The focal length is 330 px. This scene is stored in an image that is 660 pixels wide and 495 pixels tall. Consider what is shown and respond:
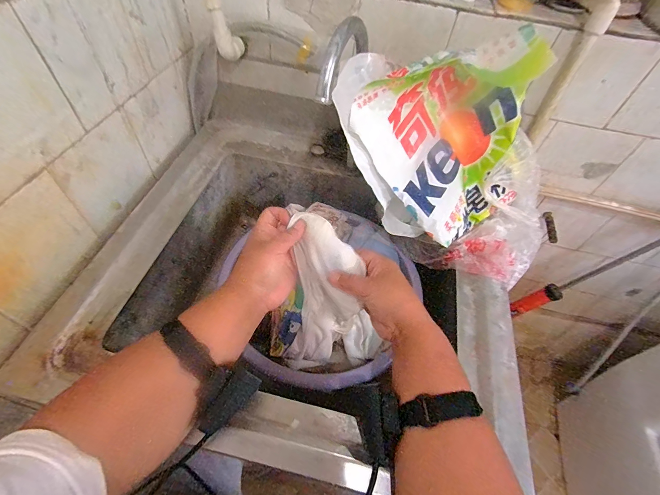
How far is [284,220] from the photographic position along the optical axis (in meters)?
0.416

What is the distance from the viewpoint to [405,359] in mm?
347

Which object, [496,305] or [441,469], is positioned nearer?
[441,469]

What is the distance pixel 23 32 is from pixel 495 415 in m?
0.659

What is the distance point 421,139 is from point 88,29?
47.1 centimetres

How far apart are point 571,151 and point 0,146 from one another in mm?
838

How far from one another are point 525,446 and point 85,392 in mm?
446

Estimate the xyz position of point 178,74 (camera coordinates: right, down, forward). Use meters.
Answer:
(-0.273, -0.312, 0.588)

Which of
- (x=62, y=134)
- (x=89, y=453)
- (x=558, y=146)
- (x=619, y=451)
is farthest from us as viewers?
(x=619, y=451)

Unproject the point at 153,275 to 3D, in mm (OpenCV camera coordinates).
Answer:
(-261, 42, 482)

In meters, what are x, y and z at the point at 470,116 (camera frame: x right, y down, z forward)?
(0.221, -0.206, 0.512)

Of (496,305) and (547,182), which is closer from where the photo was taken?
(496,305)

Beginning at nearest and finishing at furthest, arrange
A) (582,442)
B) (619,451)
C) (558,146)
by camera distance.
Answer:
1. (558,146)
2. (619,451)
3. (582,442)

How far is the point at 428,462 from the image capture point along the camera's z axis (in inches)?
11.82

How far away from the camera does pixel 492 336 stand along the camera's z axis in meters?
0.434

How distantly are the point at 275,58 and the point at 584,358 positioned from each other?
1212 millimetres

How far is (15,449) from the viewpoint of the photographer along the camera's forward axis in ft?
0.822

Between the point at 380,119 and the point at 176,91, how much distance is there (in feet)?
1.259

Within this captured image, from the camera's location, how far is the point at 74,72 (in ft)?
1.327

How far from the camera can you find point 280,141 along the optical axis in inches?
26.20

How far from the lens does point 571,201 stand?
676 millimetres

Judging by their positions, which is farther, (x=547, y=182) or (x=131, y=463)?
(x=547, y=182)

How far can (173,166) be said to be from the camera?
1.884ft
